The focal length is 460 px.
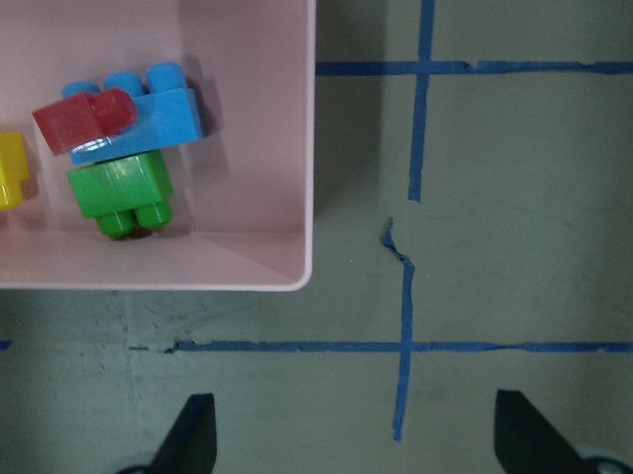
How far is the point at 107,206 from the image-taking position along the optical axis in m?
0.347

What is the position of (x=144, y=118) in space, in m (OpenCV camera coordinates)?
(-0.124, -0.084, 0.328)

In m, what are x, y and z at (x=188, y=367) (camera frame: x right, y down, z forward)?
(-0.119, 0.120, 0.421)

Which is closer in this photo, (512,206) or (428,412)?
(512,206)

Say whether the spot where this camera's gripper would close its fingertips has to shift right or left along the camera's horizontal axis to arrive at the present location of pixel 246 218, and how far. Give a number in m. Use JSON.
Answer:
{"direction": "left", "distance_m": 0.071}

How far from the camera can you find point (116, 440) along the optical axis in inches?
17.45

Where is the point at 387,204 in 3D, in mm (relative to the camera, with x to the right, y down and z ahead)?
(56, -26, 378)

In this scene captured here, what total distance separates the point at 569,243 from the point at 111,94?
37.1 cm

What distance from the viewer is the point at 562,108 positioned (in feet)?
1.168

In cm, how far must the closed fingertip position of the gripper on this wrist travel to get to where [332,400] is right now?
28.5

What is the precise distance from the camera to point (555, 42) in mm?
343

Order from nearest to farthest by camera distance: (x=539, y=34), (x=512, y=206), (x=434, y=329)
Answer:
1. (x=539, y=34)
2. (x=512, y=206)
3. (x=434, y=329)

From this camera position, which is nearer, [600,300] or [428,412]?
[600,300]

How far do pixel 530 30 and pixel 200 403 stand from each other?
0.348 metres

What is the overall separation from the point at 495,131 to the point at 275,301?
22.8 cm

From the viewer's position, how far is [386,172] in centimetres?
37.1

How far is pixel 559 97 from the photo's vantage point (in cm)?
35.4

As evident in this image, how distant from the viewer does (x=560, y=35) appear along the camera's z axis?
13.46 inches

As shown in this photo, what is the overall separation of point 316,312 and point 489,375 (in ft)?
0.554

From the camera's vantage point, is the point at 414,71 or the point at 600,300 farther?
the point at 600,300

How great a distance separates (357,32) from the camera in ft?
1.125

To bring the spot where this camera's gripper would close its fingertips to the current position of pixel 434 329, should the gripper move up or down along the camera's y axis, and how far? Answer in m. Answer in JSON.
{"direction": "down", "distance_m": 0.024}

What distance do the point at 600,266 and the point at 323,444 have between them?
29.8 centimetres

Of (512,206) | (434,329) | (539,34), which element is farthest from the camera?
(434,329)

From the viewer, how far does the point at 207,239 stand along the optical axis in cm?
37.4

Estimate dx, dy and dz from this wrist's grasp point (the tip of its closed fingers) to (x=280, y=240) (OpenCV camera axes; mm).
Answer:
(-43, -55, 213)

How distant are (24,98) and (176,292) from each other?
195mm
